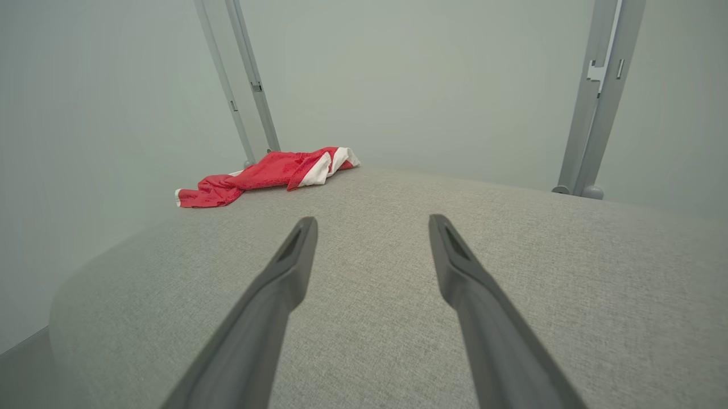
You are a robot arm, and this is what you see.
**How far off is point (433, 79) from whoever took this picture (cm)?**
Around 69 centimetres.

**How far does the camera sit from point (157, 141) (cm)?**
Around 80 centimetres.

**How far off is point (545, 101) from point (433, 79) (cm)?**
Around 25 centimetres.

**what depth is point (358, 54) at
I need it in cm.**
Around 77 centimetres.

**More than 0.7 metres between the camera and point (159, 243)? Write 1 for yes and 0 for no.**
0

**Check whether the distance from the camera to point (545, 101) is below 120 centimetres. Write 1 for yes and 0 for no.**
1

